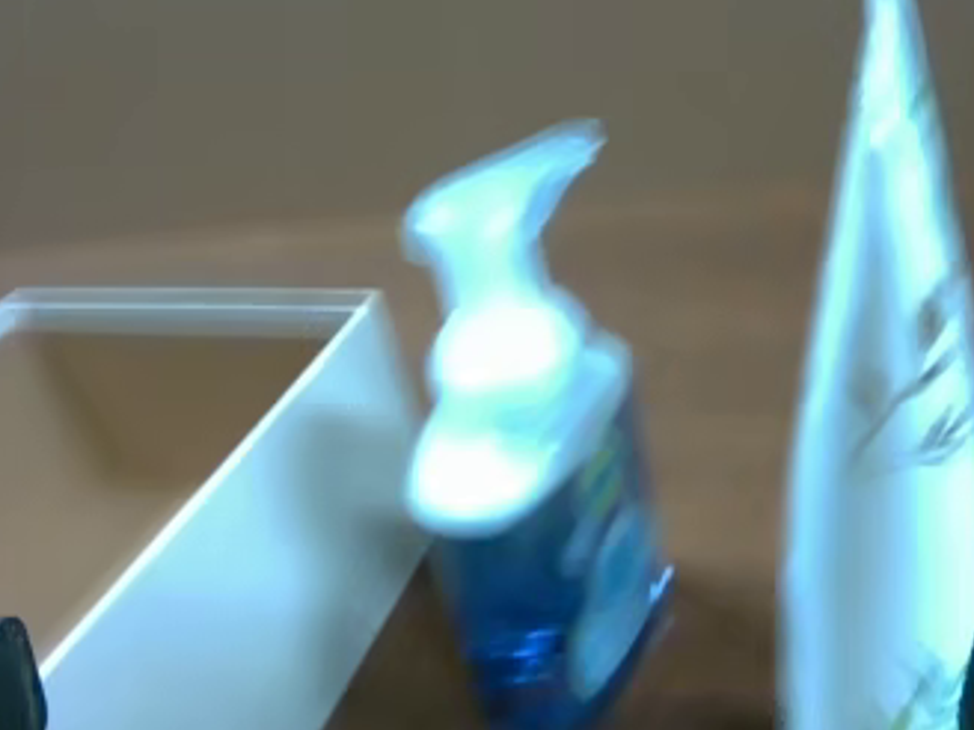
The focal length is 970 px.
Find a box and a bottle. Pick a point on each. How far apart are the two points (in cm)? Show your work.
Box: pixel (111, 473), depth ≈ 44.6 cm
Bottle: pixel (527, 482), depth ≈ 24.3 cm
Difference across the image ≈ 19.6 cm
Depth difference = 44.6 - 24.3 = 20.3 cm
Straight-line distance = √(difference across the image² + depth difference²) = √(19.6² + 20.3²) = 28.2 cm
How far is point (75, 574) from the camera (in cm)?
40.0
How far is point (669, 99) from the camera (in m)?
0.590
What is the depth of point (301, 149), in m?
0.664
